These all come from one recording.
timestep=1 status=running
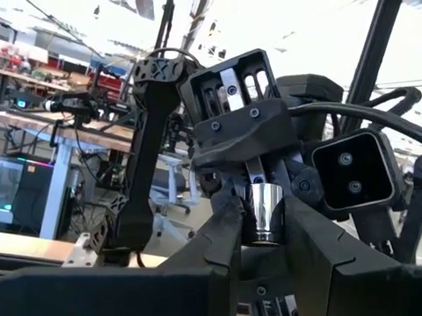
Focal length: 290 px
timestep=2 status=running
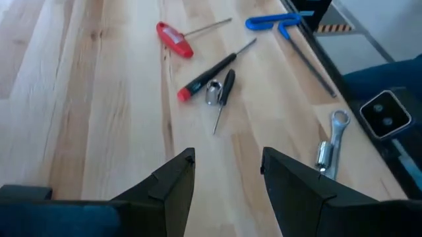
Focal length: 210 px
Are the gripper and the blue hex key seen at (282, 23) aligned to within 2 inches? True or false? false
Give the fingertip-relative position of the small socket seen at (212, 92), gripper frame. 0.4 inches left, then 0.1 inches up, then 5.7 inches forward
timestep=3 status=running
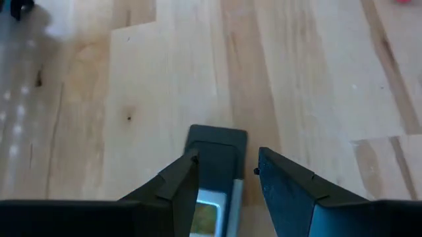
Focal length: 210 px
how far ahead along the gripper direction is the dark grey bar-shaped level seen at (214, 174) 0.6 inches
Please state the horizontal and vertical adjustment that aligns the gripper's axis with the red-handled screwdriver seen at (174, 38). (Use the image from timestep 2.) 2.5 inches left, then 2.4 inches up
